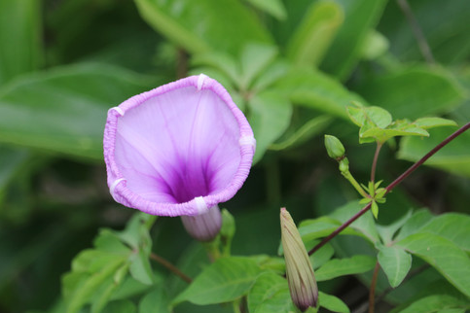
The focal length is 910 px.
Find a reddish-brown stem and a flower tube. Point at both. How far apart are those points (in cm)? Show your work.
Reddish-brown stem: pixel (426, 156), depth ≈ 33.6 cm
Flower tube: pixel (179, 153), depth ≈ 35.2 cm
Gap in the image plane ≈ 9.1 cm
Depth gap = 35.2 − 33.6 = 1.6 cm
Total distance = √(gap in the image plane² + depth gap²) = √(9.1² + 1.6²) = 9.2 cm
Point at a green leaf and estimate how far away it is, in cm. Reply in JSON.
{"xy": [54, 109], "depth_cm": 48.9}
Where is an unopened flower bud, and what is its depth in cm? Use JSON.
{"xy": [298, 265], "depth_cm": 31.6}
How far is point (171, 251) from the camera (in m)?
0.53
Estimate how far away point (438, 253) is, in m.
0.34
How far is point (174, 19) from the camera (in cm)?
47.6
